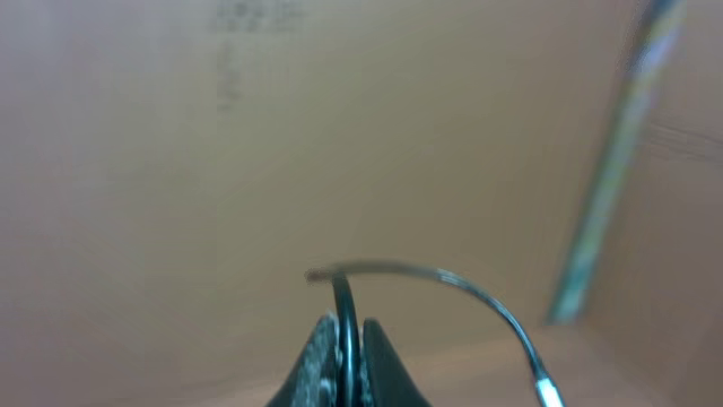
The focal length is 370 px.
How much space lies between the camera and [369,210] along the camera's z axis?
2.008 ft

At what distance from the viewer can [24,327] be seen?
544mm

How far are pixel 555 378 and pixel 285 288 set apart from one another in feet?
1.715

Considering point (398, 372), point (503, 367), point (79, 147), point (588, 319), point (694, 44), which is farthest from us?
point (588, 319)

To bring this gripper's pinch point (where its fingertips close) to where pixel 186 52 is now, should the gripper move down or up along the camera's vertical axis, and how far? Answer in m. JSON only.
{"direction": "up", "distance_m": 0.219}

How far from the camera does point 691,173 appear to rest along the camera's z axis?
0.553m

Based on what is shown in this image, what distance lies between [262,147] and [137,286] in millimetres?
296

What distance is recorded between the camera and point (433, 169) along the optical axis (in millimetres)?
610

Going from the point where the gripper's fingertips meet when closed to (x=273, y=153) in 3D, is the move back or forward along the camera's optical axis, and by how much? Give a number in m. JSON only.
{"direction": "forward", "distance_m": 0.437}

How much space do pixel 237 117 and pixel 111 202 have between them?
213 mm

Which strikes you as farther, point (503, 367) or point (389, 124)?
point (503, 367)

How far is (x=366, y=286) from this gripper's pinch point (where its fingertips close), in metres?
0.594

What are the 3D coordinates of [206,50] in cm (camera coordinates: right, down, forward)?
(-18.9, -18.8, 45.3)

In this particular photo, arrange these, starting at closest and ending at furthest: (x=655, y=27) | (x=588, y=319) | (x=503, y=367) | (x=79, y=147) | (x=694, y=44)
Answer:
(x=79, y=147) < (x=694, y=44) < (x=655, y=27) < (x=503, y=367) < (x=588, y=319)

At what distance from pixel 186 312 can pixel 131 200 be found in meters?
0.210

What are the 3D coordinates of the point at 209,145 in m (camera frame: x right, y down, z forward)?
(-0.205, -0.078, 0.504)

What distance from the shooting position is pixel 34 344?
557 millimetres

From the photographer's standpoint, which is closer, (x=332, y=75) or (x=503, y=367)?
(x=332, y=75)

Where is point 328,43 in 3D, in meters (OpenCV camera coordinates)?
(-0.040, -0.210, 0.485)

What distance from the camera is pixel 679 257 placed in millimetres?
593

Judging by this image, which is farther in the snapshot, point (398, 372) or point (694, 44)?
point (694, 44)

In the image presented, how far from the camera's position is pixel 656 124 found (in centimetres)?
59.1

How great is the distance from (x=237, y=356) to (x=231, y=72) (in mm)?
493

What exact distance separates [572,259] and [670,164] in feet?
0.916

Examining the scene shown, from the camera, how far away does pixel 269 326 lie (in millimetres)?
659

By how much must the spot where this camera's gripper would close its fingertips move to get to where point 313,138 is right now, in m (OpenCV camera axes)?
(-0.065, -0.127, 0.442)

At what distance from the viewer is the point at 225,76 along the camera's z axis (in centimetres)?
47.2
